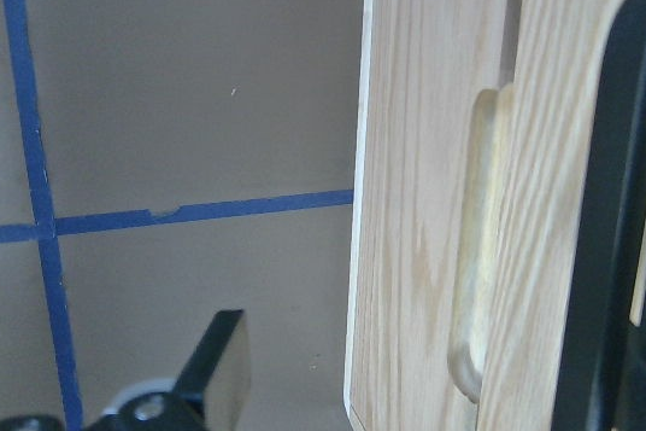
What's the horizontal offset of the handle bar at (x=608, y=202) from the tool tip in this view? 3.7cm right
